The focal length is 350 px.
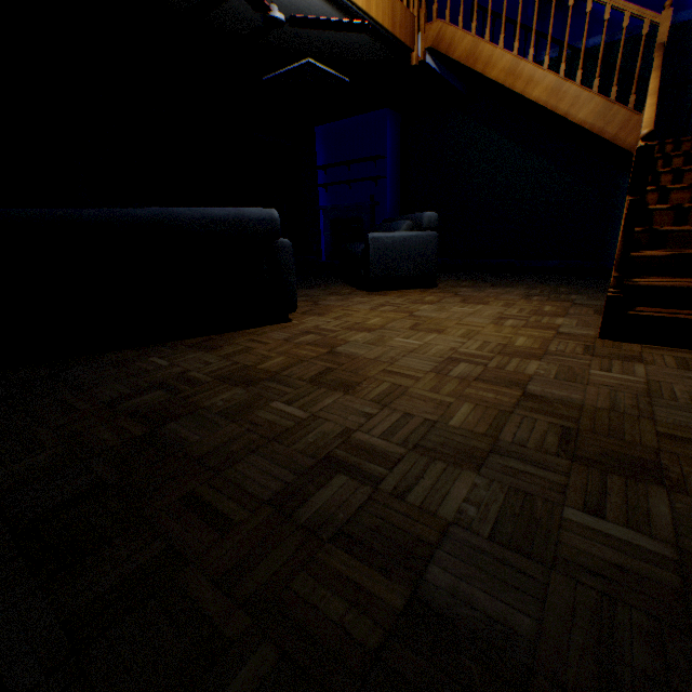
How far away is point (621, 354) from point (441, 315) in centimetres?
145

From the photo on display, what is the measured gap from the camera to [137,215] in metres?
2.45

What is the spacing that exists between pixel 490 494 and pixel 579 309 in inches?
118

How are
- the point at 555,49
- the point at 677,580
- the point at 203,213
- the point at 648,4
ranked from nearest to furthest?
the point at 677,580 < the point at 203,213 < the point at 648,4 < the point at 555,49

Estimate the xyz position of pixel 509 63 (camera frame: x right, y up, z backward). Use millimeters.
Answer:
(2158, 3725, -4559)

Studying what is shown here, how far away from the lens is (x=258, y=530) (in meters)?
0.99

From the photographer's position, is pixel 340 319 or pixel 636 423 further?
pixel 340 319

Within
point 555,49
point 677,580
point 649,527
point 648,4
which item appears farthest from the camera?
point 555,49

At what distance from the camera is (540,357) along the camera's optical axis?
2.19 m

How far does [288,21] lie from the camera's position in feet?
11.2

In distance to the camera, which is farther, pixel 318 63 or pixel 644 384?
pixel 318 63

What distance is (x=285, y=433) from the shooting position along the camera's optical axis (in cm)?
146

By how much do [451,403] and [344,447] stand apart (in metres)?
0.60

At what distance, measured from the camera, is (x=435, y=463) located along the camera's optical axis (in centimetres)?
124

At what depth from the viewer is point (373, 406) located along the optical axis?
1659mm

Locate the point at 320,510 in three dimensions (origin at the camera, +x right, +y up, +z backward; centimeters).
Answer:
(-8, -50, -105)

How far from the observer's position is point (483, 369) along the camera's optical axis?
2037 millimetres

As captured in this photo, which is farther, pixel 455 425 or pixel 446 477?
pixel 455 425

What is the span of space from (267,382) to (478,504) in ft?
4.20

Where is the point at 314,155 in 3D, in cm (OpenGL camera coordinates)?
(-86, 513, -930)

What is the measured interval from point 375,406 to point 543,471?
73cm

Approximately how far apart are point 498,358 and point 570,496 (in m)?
1.23

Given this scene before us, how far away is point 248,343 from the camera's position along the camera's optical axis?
2.69 m
